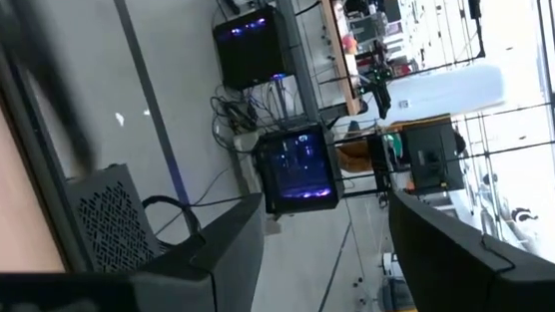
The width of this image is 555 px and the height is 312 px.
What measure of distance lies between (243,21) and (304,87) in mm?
632

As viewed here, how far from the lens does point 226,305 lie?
6.7 cm

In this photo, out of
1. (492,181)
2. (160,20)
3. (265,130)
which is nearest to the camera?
(160,20)

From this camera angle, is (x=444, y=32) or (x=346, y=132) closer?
(x=346, y=132)

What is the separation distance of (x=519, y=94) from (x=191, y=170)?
349.8 cm

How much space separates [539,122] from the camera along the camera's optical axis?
10.800ft

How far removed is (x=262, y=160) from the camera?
228.0 centimetres

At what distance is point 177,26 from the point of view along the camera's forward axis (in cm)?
196.5

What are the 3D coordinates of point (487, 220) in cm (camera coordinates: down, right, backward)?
(76.9, 248.9, -367.8)

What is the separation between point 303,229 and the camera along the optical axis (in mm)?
3065

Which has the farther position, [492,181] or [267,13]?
[492,181]

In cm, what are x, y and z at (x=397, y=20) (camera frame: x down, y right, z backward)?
(-150.6, 133.3, -346.7)

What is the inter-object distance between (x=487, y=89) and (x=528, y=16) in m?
0.845

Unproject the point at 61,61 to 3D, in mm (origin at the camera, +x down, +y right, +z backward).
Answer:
(-361, -819, -1254)

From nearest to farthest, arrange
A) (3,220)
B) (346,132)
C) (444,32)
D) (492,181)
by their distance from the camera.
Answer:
(3,220), (346,132), (444,32), (492,181)

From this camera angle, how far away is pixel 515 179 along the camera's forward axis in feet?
11.426

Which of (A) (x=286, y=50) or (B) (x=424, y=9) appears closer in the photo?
(A) (x=286, y=50)

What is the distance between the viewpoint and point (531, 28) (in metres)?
3.147

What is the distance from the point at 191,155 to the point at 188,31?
2.678 ft

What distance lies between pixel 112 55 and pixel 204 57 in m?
0.762

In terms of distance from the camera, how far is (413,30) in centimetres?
342.6

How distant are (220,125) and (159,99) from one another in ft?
1.755

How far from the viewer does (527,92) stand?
3270 mm
